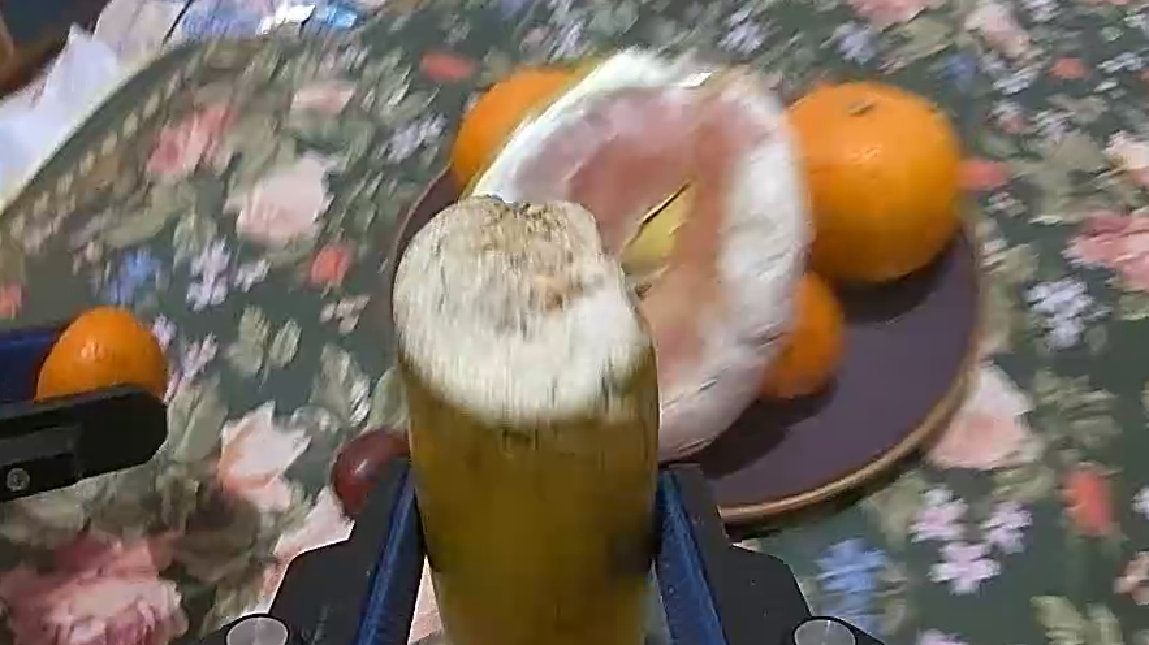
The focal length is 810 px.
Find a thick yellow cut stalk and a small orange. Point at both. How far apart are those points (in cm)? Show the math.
Thick yellow cut stalk: pixel (522, 337), depth ≈ 9.7 cm
Small orange: pixel (876, 148), depth ≈ 21.5 cm
Difference in the image plane ≈ 11.1 cm
Depth difference = 21.5 - 9.7 = 11.8 cm
Total distance = √(difference in the image plane² + depth difference²) = √(11.1² + 11.8²) = 16.2 cm
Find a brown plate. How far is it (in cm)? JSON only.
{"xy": [789, 454], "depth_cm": 20.4}
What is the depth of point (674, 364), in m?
0.194
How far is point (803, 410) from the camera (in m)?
0.218
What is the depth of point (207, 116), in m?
0.356
